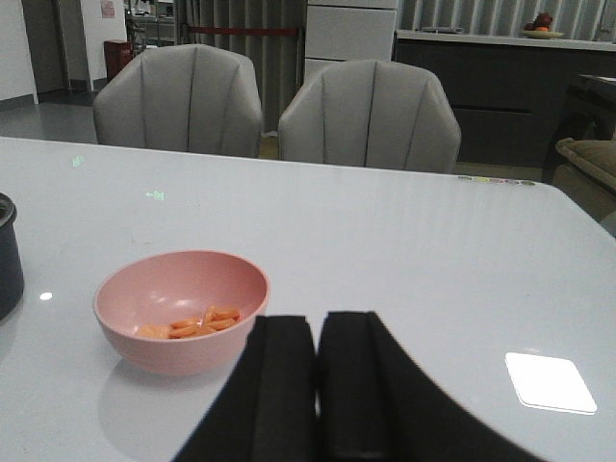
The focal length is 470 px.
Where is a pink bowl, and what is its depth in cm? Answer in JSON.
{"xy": [167, 288], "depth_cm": 42.5}
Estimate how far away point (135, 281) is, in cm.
41.0
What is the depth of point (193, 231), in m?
0.618
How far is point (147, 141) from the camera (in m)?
1.388
